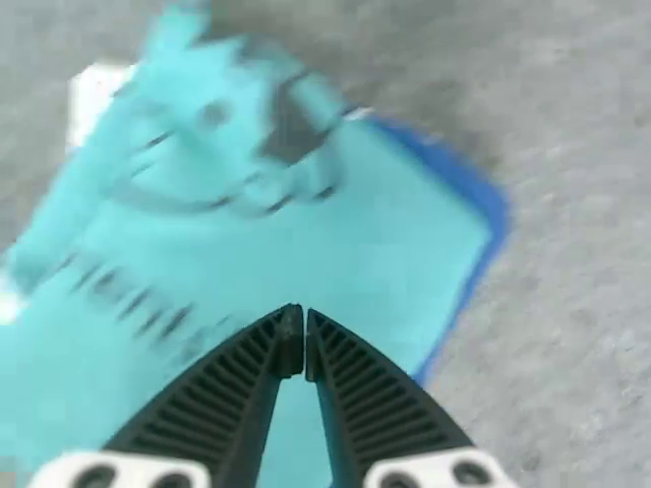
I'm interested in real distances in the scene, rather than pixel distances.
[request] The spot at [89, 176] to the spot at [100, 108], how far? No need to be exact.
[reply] About 5 centimeters, straight-line.
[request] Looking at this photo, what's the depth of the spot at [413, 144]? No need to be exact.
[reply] About 18 centimeters.
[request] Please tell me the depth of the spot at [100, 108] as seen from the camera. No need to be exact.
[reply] Close to 20 centimeters.
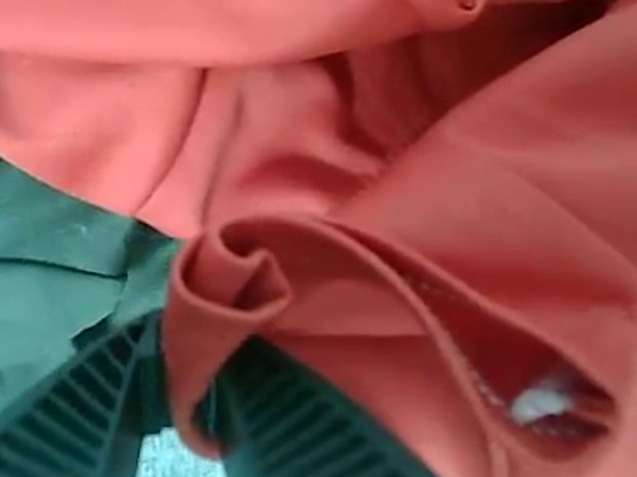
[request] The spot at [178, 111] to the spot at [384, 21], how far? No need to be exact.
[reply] About 5 centimeters, straight-line.
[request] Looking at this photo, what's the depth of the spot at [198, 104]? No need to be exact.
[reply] About 16 centimeters.
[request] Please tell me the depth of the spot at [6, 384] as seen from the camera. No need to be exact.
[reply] Close to 19 centimeters.
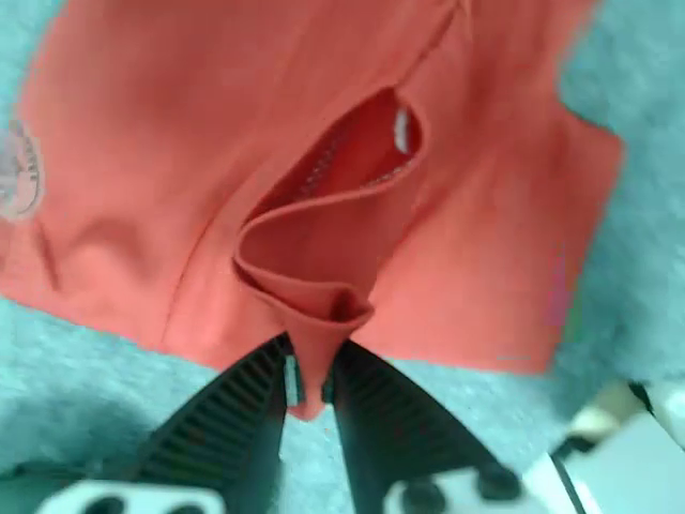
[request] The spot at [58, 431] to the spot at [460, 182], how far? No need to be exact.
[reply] About 23 centimeters, straight-line.
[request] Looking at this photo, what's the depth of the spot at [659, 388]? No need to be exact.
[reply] About 22 centimeters.
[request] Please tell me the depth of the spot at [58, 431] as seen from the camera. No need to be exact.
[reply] Close to 24 centimeters.
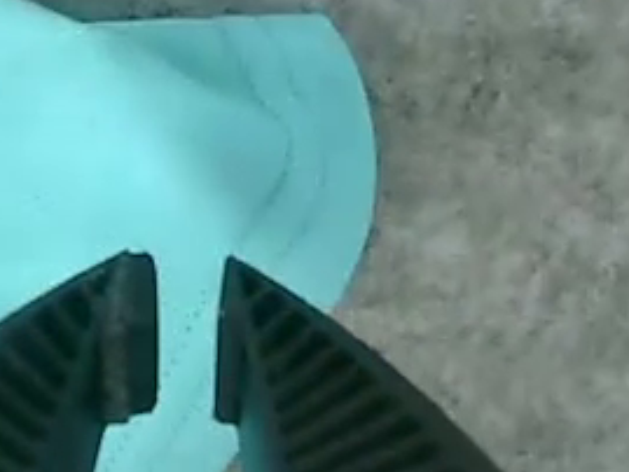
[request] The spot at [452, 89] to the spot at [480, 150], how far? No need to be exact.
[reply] About 1 centimeter, straight-line.
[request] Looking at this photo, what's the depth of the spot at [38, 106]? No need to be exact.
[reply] About 14 centimeters.
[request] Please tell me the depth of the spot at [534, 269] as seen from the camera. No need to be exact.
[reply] Close to 18 centimeters.
